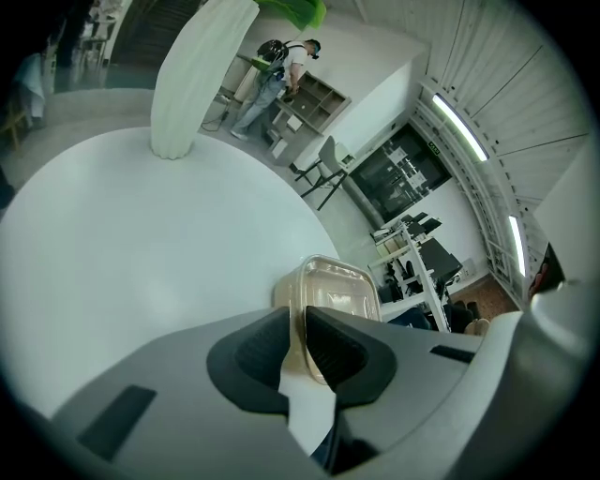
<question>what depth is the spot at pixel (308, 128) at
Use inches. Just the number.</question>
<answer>63.5</answer>
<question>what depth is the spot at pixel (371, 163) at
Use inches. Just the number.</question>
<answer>153.7</answer>
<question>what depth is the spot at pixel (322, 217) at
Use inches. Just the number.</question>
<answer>84.5</answer>
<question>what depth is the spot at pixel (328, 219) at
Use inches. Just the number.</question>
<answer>88.6</answer>
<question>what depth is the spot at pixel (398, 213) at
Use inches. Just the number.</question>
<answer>159.0</answer>
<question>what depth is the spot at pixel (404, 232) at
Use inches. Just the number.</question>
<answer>93.0</answer>
